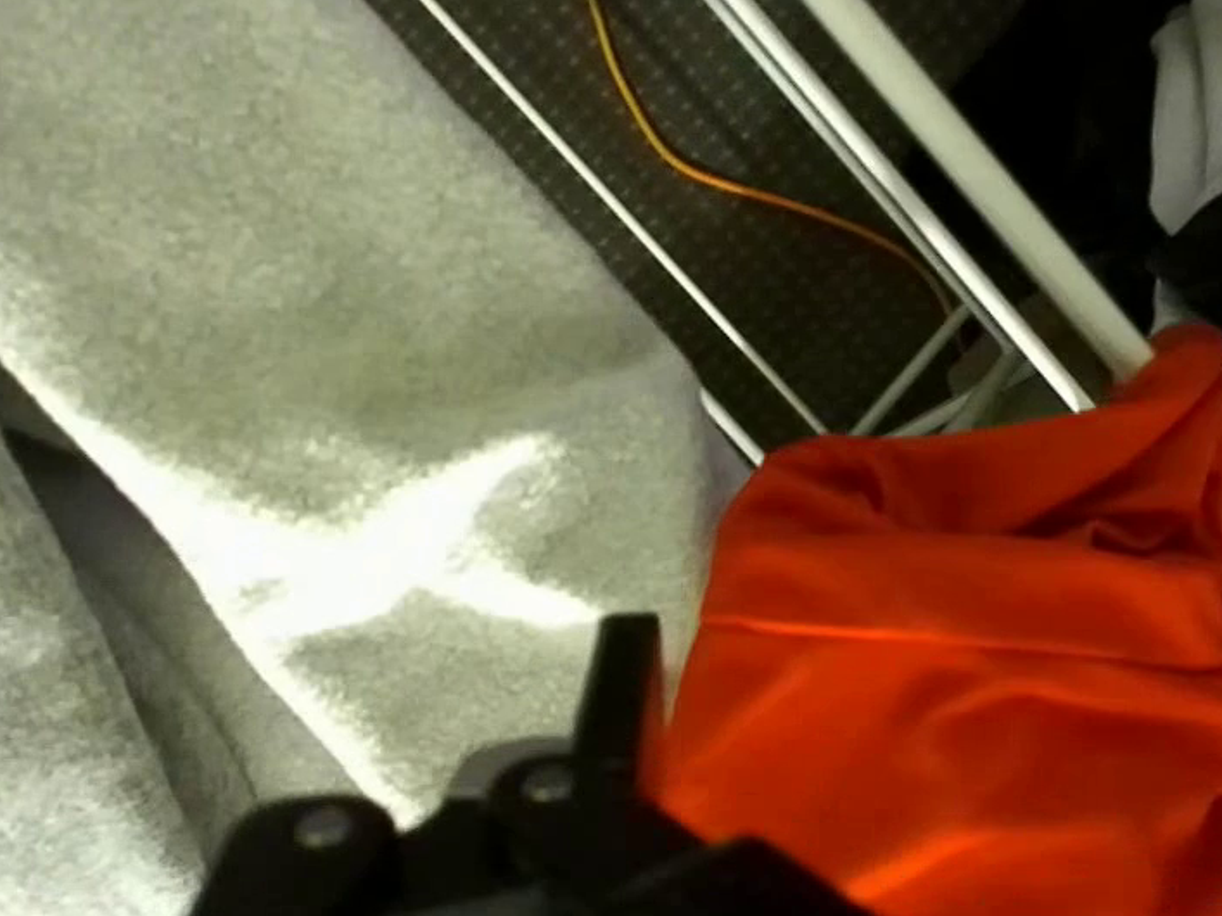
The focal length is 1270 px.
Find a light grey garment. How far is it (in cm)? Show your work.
Location: (253, 258)
Edge pixels: (45, 408), (434, 86)
Size in pixels = sqrt((434 - 45)^2 + (408 - 86)^2) = 505 px
Actual size: about 10.0 cm
Depth = focal length * actual size / size in pixels = 1270 * 10.0 / 505 = 25.1 cm
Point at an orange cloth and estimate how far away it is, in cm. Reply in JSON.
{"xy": [1029, 612], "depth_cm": 25.0}
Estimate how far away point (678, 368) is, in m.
0.293
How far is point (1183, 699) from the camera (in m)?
0.252
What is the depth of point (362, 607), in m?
0.278
